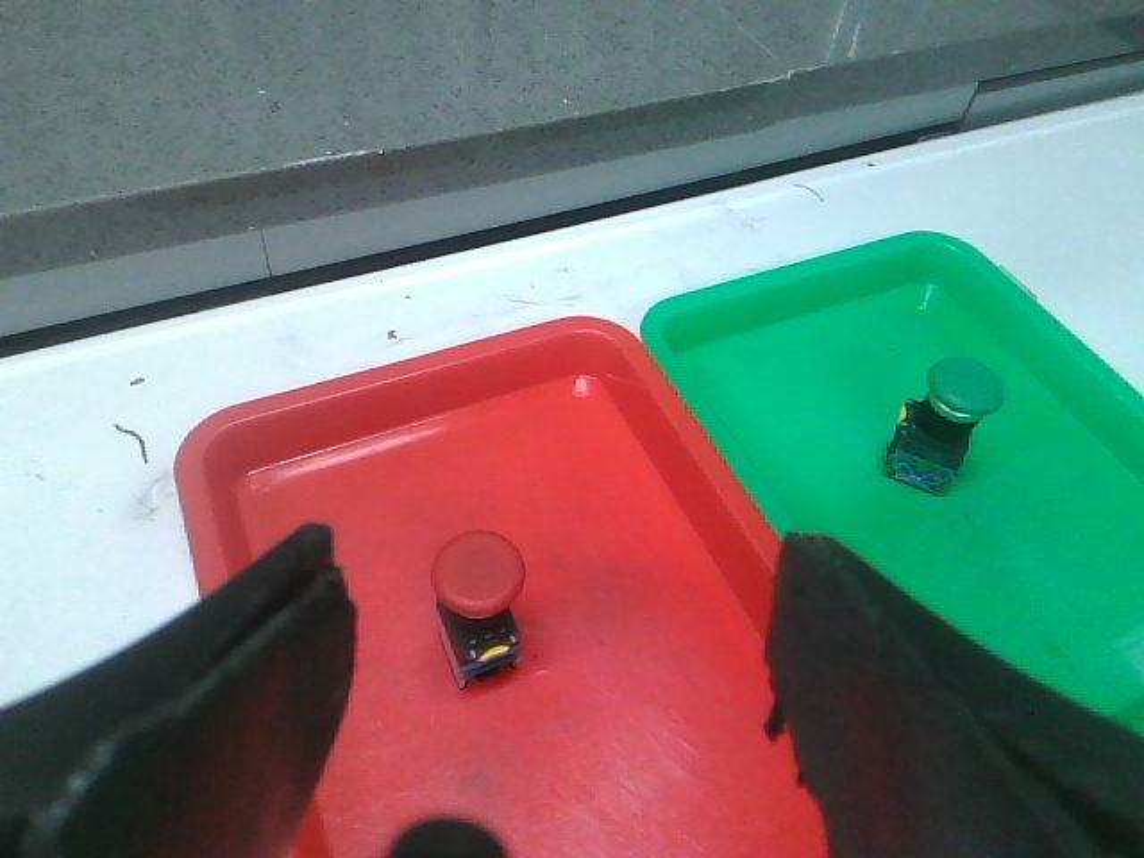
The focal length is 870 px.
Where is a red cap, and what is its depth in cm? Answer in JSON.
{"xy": [478, 567], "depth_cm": 35.8}
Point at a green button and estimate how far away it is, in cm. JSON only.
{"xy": [967, 392], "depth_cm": 47.7}
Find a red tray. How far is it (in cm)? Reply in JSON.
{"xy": [621, 742], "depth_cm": 39.0}
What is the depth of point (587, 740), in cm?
38.9
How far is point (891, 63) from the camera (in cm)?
63.9
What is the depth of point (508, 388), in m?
0.517
